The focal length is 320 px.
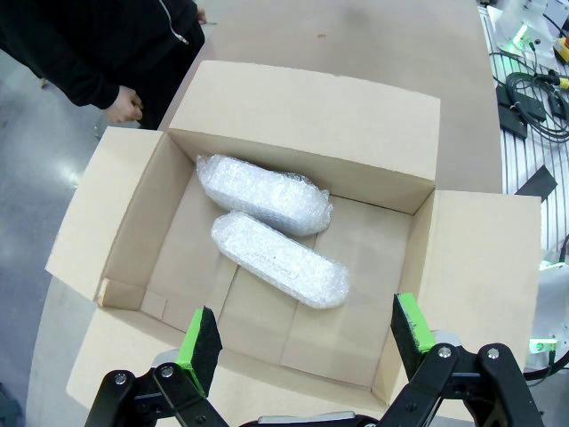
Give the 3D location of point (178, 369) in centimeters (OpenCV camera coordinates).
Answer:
(-3.4, 4.9, 9.2)

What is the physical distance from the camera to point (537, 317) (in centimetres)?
41.9

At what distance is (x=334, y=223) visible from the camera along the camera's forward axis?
1.444ft

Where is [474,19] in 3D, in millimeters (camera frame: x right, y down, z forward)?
(448, -467, 557)

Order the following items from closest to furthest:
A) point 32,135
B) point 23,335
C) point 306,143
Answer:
point 306,143 → point 23,335 → point 32,135

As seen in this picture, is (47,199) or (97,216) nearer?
(97,216)

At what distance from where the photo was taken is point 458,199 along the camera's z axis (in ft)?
1.061

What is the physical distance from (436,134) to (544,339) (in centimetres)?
42.8

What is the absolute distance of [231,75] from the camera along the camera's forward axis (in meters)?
0.411

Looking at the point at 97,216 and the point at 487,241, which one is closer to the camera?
the point at 487,241

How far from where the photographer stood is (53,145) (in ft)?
5.820

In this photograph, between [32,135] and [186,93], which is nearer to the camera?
[186,93]

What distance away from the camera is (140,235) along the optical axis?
402 mm

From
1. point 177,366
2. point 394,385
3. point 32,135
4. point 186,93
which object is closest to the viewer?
point 177,366

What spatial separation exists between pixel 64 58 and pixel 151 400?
0.658 meters

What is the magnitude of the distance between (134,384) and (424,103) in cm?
41.0

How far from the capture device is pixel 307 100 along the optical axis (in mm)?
384

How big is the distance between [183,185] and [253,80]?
189 millimetres

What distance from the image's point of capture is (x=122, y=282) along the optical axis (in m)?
0.383

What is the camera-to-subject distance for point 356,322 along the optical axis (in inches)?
15.53

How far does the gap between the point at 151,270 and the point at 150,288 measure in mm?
26

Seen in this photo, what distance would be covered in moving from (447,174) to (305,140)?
243mm

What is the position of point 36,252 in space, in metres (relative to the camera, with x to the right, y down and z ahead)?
(-1.482, 0.206, 1.507)
